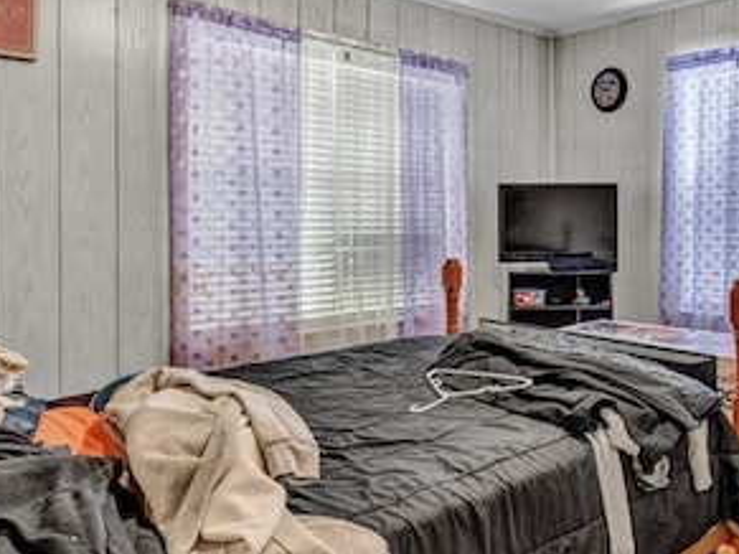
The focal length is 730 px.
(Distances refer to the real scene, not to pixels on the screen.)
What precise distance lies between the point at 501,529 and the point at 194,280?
7.80 feet

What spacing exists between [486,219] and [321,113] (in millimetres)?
1332

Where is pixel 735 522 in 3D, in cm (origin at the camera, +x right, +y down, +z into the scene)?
(104, 70, 196)

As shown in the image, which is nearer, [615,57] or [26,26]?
[26,26]

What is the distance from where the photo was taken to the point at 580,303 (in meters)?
4.17

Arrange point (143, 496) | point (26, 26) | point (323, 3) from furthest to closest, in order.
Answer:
point (323, 3) > point (26, 26) > point (143, 496)

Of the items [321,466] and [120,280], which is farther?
[120,280]

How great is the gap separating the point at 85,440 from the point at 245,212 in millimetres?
1804

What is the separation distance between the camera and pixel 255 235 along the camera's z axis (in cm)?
372

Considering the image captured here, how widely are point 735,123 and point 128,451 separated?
11.6ft

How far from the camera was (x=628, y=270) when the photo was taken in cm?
454

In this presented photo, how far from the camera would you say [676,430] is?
1813 millimetres

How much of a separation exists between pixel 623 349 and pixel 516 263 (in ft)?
6.13

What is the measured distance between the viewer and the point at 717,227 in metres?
3.90

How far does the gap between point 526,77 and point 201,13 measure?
7.40 ft

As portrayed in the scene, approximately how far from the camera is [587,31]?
472 cm

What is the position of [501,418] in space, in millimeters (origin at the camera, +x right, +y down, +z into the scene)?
(345, 358, 1870)

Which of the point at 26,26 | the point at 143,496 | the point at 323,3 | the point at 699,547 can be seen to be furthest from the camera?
the point at 323,3

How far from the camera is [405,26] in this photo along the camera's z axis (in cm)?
425

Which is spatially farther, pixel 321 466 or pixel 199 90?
pixel 199 90

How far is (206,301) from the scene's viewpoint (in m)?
3.62

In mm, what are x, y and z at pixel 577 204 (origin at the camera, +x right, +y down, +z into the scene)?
(1263, -436, 4261)

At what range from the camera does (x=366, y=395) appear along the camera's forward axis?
7.40ft
